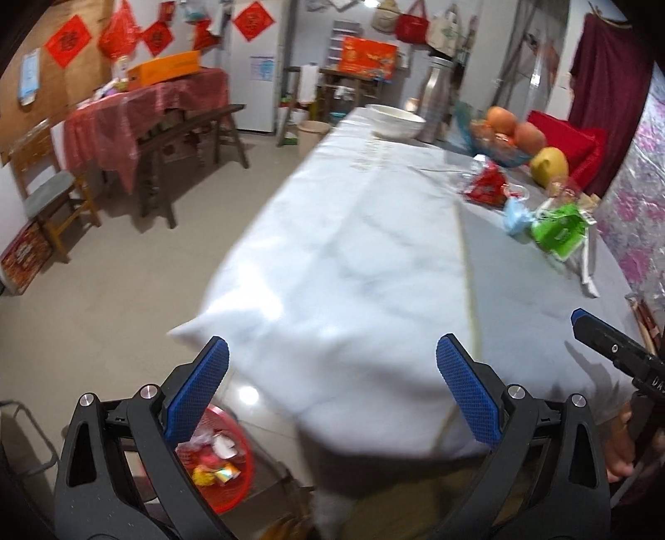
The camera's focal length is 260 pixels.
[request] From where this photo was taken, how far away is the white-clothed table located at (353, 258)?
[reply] Maybe 182 mm.
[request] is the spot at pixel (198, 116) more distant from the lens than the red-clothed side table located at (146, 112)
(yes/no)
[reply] Yes.
